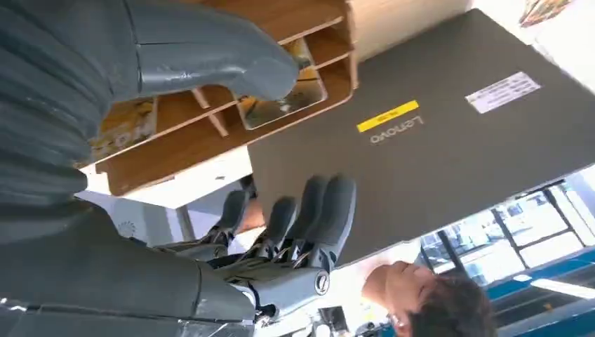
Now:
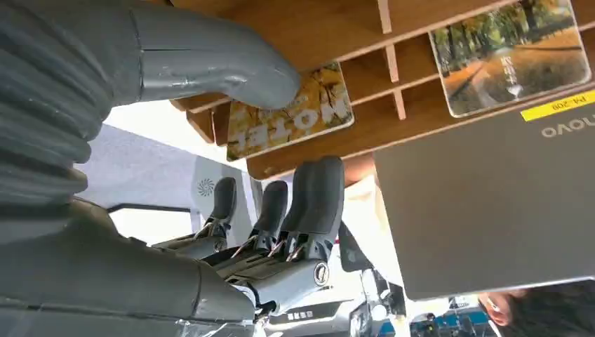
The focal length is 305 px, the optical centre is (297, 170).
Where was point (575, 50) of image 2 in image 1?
[315, 80]
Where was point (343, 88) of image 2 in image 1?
[151, 115]
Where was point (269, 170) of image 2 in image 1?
[125, 187]
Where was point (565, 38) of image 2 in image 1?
[309, 73]
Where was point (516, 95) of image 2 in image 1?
[286, 111]
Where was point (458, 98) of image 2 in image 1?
[250, 116]
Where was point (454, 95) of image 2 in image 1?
[247, 114]
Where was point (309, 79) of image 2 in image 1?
[131, 111]
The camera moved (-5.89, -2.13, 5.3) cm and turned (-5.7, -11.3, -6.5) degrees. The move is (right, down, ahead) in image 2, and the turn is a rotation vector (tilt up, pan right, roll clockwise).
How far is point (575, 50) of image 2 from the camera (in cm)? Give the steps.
Match in image 1: (315, 80)
Lens distortion: small
Without the rotation = (315, 80) rotated by (5.7, 11.3, 6.5) degrees = (391, 48)
Parallax in x = 391 − 575 = -184 px
Pixels from centre = 391 − 297 = 94 px
Depth = (focal length × move right − pixels from centre × move ahead) / parallax = (305 × (-5.89) − 94 × 5.3) / (-184) = (-1796.45 − 498.2) / (-184) = -2294.65 / (-184) = 12.5 cm
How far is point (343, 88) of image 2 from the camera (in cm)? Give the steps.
Match in image 1: (151, 115)
Lens distortion: small
Without the rotation = (151, 115) rotated by (5.7, 11.3, 6.5) degrees = (225, 76)
Parallax in x = 225 − 343 = -118 px
Pixels from centre = 225 − 297 = -72 px
Depth = (focal length × move right − pixels from centre × move ahead) / parallax = (305 × (-5.89) − (-72) × 5.3) / (-118) = (-1796.45 − (-381.6)) / (-118) = -1414.85 / (-118) = 12.0 cm
